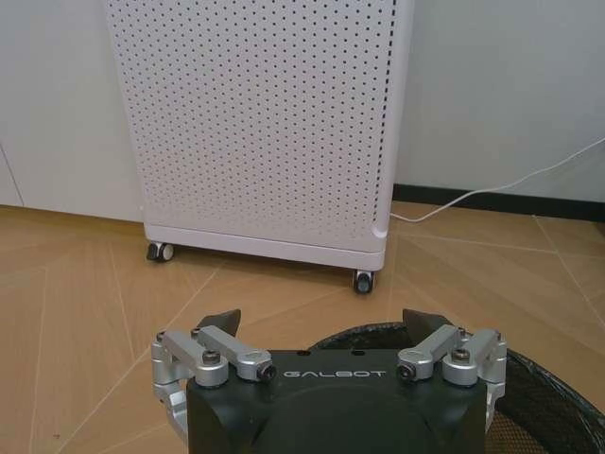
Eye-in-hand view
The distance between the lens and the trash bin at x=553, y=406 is 10.7 in.
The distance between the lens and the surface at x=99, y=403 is 21.4 in.
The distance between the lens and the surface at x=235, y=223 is 30.9 in.
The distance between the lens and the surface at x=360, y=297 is 30.2 in.
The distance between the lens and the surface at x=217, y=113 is 27.0 in.
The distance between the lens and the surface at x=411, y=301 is 29.8 in.
